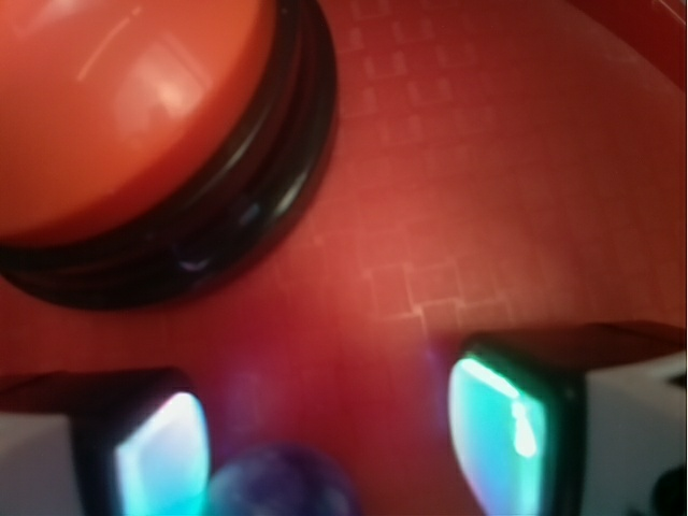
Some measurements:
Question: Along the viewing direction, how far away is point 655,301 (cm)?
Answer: Roughly 6.4 cm

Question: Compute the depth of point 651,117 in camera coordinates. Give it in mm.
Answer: Roughly 69 mm

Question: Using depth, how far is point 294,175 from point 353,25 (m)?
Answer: Roughly 0.042 m

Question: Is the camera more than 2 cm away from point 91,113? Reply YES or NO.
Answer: YES

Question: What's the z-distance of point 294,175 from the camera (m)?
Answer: Roughly 0.063 m

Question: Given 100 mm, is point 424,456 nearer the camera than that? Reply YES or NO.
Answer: YES

